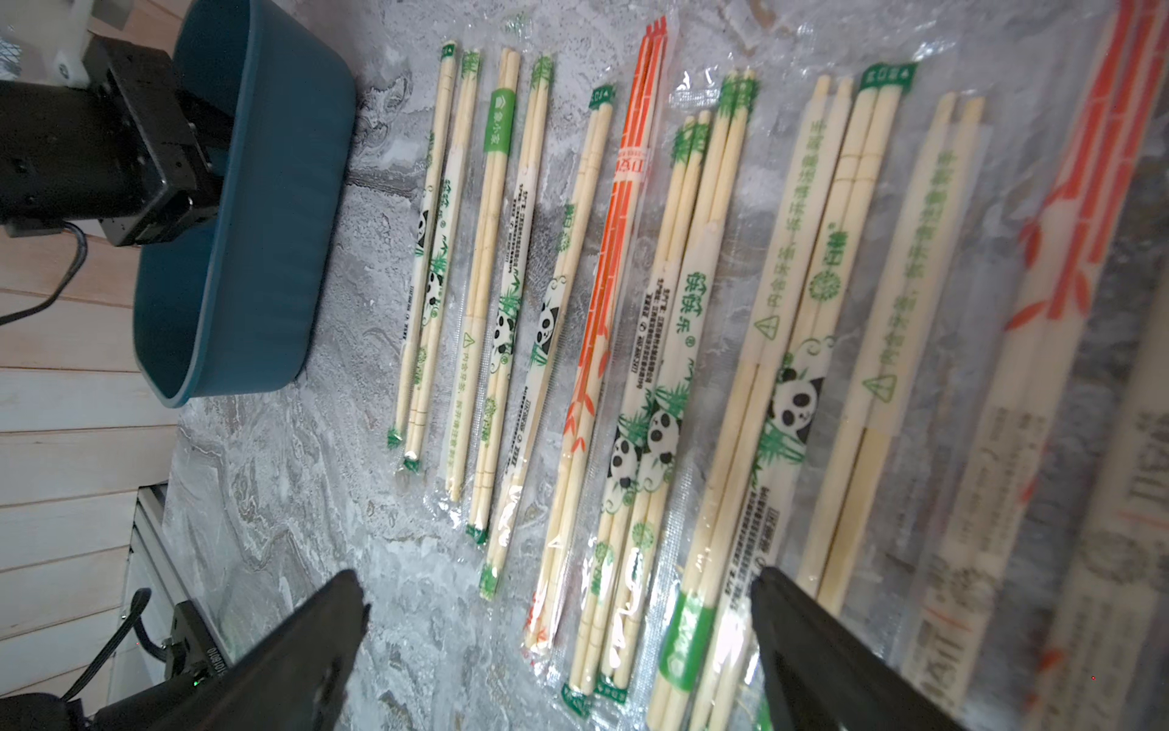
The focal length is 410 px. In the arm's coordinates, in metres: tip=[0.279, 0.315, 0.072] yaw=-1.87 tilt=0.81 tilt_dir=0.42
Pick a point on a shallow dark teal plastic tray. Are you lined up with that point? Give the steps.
Shallow dark teal plastic tray: pixel (229, 285)
Going straight down, the gripper lands at: (658, 536)
Offset right in the picture: about -0.224 m
Offset up in the picture: about 0.103 m
Picture right, in the arm's axes = (cos(yaw), sin(yaw)) = (cos(-1.87), sin(-1.87)) = (-0.295, -0.956)
Picture up, in the arm's axes = (-sin(yaw), cos(yaw)) = (0.956, -0.295)
Move = offset right * picture right + offset up * picture up = -0.224 * (-0.295, -0.956) + 0.103 * (0.956, -0.295) = (0.165, 0.184) m
Goal = tip + move = (0.279, 0.315) + (0.165, 0.184) = (0.444, 0.499) m
Length of the move = sqrt(0.165^2 + 0.184^2) = 0.247 m
Lined up (within 0.02 m)? 0.247 >= 0.02, so no
